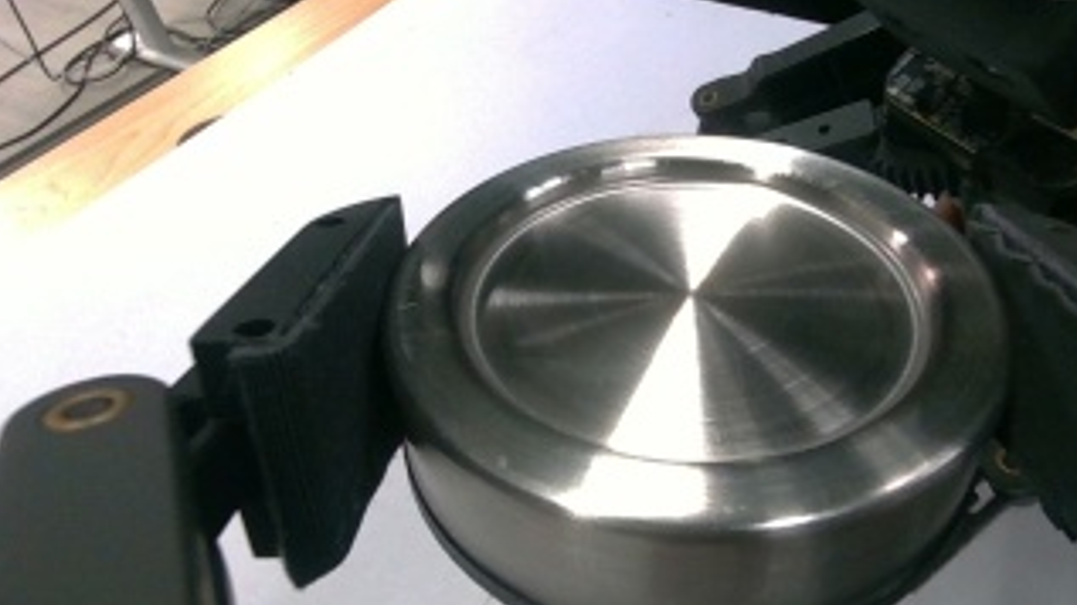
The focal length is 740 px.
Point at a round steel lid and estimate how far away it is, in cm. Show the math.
Location: (694, 324)
Endpoints: (402, 395), (1000, 395)
Size in the image = 1000 − 402 = 598 px
Physical size ≈ 6.5 cm
Depth = focal length × physical size / size in the image = 740 × 6.5 / 598 = 8.0 cm
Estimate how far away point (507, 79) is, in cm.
44.3
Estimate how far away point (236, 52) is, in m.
0.505
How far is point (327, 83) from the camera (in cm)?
44.5
